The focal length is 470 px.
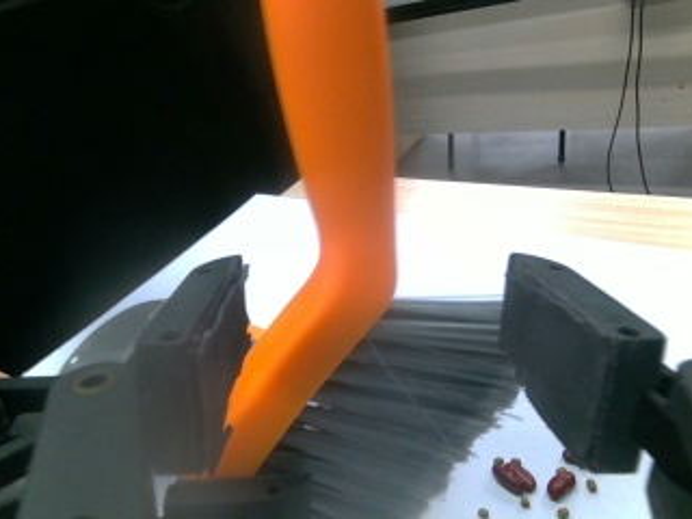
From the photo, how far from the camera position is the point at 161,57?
1116mm

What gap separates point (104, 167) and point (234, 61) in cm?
52.4

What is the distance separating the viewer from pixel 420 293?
381mm

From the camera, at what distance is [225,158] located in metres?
1.270

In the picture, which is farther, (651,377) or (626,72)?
(626,72)

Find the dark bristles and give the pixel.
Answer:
(416,379)

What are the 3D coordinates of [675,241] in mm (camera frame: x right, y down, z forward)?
(259, -14, 375)

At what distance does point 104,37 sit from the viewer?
1.002m

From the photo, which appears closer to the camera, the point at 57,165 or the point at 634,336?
the point at 634,336

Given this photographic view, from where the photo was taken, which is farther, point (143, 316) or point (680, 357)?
point (143, 316)

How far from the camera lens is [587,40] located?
1.223 metres

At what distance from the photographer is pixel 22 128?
2.805 ft

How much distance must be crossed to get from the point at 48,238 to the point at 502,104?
4.127 ft

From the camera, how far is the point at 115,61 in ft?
3.337

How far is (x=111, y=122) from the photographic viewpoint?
1.004 meters

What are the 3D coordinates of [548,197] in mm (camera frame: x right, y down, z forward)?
(199, -61, 467)

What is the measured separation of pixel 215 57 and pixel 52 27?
0.418 meters

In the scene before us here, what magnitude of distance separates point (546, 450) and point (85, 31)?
113.5cm
